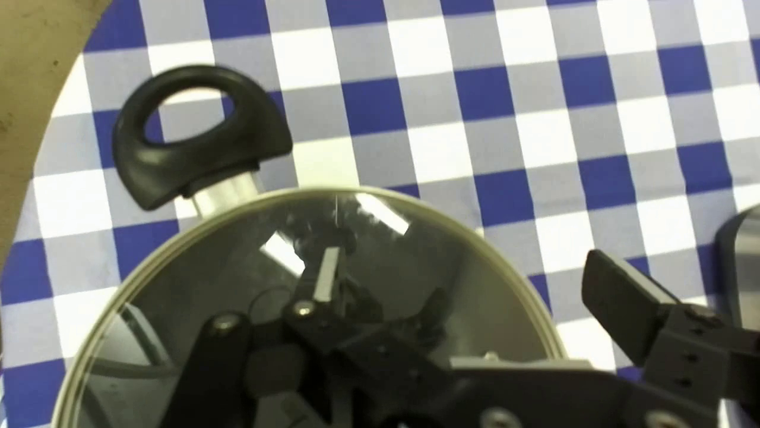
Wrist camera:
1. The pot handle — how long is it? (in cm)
Approx. 8.2 centimetres.
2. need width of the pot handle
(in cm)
Approx. 5.8 centimetres.
